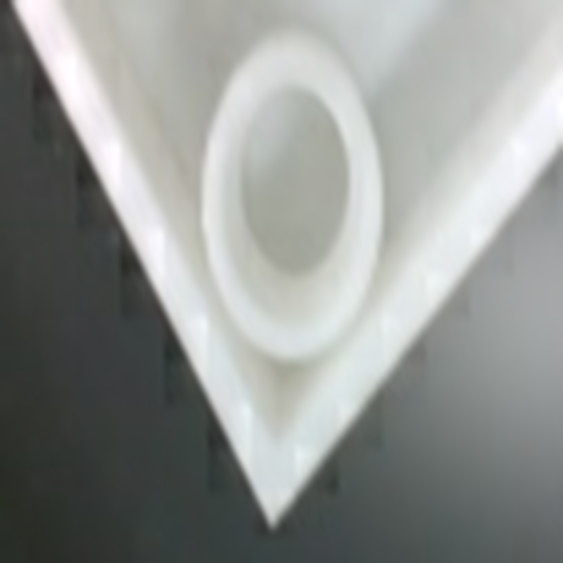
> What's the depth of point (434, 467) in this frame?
18.9cm.
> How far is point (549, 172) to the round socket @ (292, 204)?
5.4cm.
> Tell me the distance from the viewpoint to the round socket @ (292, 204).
17.8cm.
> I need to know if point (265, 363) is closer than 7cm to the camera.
No.
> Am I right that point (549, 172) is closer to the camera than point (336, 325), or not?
No.
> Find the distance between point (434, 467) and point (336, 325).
4.6cm.
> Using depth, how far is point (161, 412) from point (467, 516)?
6.9cm.
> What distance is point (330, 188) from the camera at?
17.7cm.
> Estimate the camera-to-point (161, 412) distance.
19.0cm.
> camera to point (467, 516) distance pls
19.0cm.
